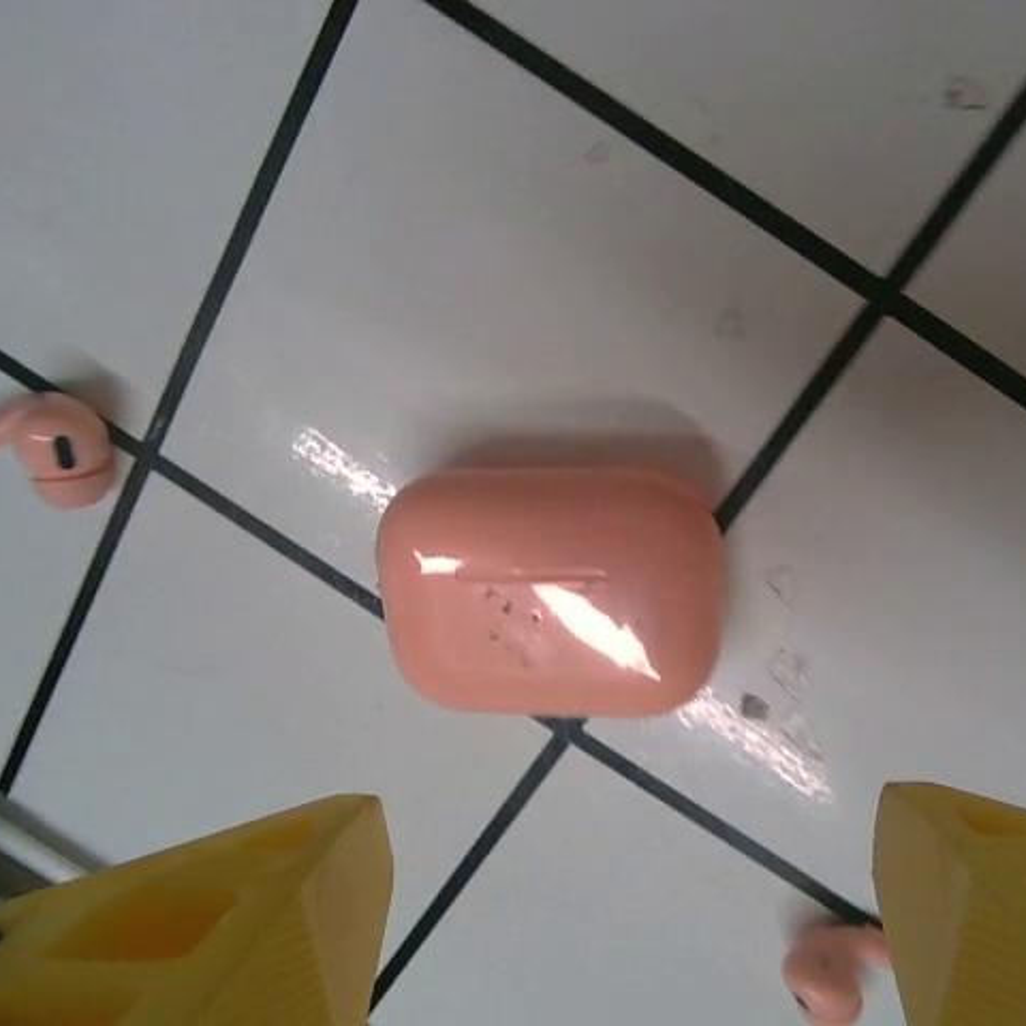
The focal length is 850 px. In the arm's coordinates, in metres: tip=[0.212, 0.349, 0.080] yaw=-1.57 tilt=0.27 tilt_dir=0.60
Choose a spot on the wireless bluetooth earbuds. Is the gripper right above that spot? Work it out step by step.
Wireless bluetooth earbuds: pixel (43, 445)
Going straight down, the gripper lands at: (671, 657)
Gap right in the image ≈ -0.116 m
Gap up in the image ≈ 0.035 m
Image right, in the arm's axes = (cos(yaw), sin(yaw)) = (cos(-1.57), sin(-1.57)) = (0.001, -1.000)
Image up, in the arm's axes = (-sin(yaw), cos(yaw)) = (1.000, 0.001)
Move = gap right × image right + gap up × image up = -0.116 × (0.001, -1.000) + 0.035 × (1.000, 0.001) = (0.035, 0.116) m
Target = tip + move = (0.212, 0.349) + (0.035, 0.116) = (0.247, 0.465) m
Distance to move = √(0.035² + 0.116²) = 0.121 m
Lined up (within 0.02 m)? 0.121 ≥ 0.02, so no
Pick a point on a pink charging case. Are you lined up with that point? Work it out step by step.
Pink charging case: pixel (550, 588)
Going straight down, the gripper lands at: (671, 657)
Gap right in the image ≈ -0.019 m
Gap up in the image ≈ 0.012 m
Image right, in the arm's axes = (cos(yaw), sin(yaw)) = (cos(-1.57), sin(-1.57)) = (0.001, -1.000)
Image up, in the arm's axes = (-sin(yaw), cos(yaw)) = (1.000, 0.001)
Move = gap right × image right + gap up × image up = -0.019 × (0.001, -1.000) + 0.012 × (1.000, 0.001) = (0.012, 0.019) m
Target = tip + move = (0.212, 0.349) + (0.012, 0.019) = (0.224, 0.368) m
Distance to move = √(0.012² + 0.019²) = 0.022 m
Lined up (within 0.02 m)? 0.022 ≥ 0.02, so no
